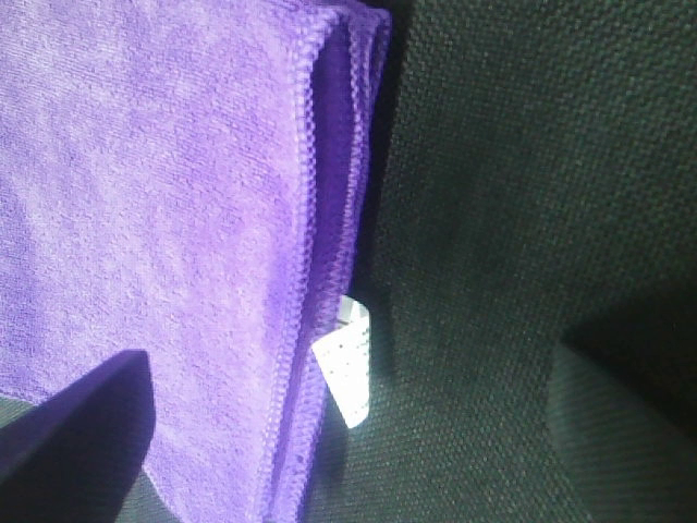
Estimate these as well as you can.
The real-world distance between point (x=125, y=264) and point (x=326, y=478) is approximately 9.0 cm.
The distance from point (x=600, y=316) to point (x=522, y=52) is 5.3 cm.
The distance separating point (x=223, y=177) and point (x=501, y=409) is roughly 8.6 cm.
Between point (x=501, y=409) and point (x=326, y=478), the lens is nearest to point (x=501, y=409).
From the lens, point (x=522, y=52) is about 10.1 cm away.
The distance from the camera to point (x=447, y=330) is 12.5 cm.
The depth of point (x=600, y=316) is 10.8 cm.
Of the two, point (x=125, y=264) and point (x=223, y=177), the one nearest the camera is point (x=223, y=177).
